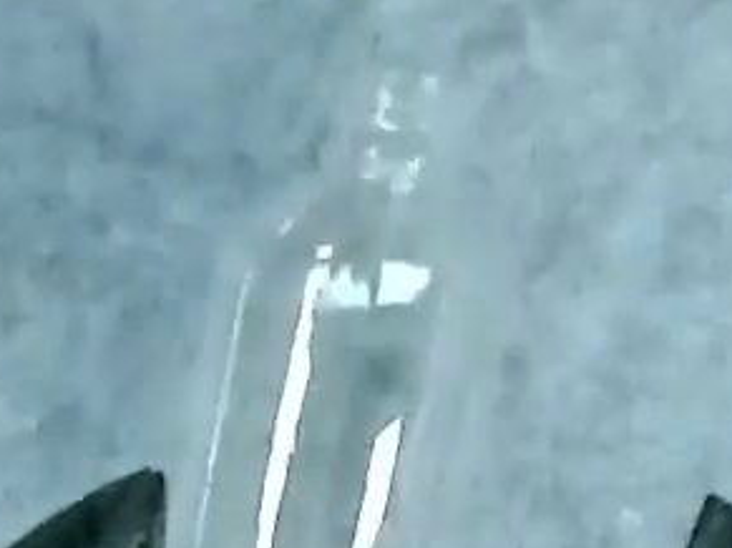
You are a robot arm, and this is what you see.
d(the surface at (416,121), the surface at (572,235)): 3 cm.
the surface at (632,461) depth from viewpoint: 19 cm.
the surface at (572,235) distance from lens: 18 cm.
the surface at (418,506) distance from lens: 18 cm.
